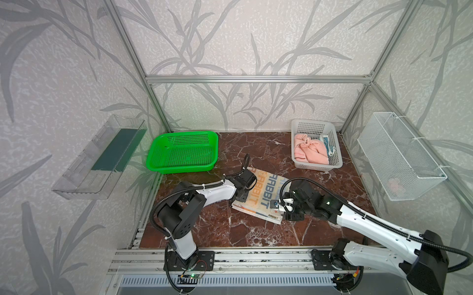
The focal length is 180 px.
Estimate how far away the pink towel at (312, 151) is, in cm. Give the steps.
Opposite edges: (310, 163), (313, 139)
True span ≈ 14.6 cm
Span in pixels = √((313 - 310)² + (163 - 139)²) = 24 px
Distance from the camera = focal length × true span / span in pixels = 180 × 14.6 / 24 = 109.5 cm
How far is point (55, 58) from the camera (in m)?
0.537
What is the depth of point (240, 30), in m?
0.814
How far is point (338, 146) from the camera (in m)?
1.027
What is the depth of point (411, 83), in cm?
76.0
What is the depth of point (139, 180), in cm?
94.7
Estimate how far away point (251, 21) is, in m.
0.784
